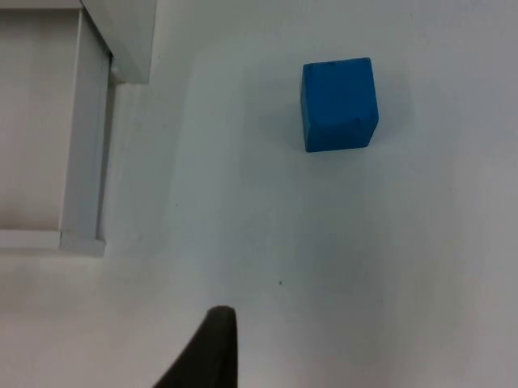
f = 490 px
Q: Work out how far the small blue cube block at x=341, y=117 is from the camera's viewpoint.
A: About 346 mm
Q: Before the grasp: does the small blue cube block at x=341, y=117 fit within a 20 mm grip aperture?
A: No
